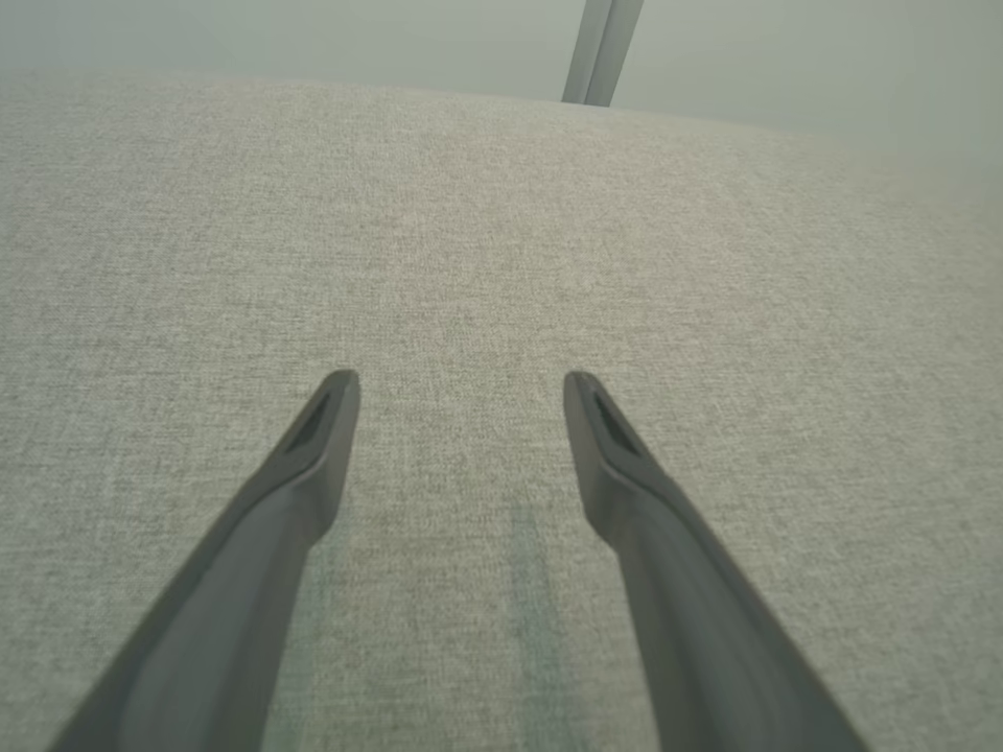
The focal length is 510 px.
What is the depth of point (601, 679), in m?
0.11
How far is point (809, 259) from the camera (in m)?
0.23
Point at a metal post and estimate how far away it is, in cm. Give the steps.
Location: (603, 47)
Edges: (575, 44), (626, 57)
Size in pixels = sqrt((626 - 575)^2 + (57 - 44)^2) = 53 px
Real size: about 6.6 cm
Depth = focal length * real size / size in pixels = 510 * 6.6 / 53 = 63.5 cm
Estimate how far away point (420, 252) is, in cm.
19.3
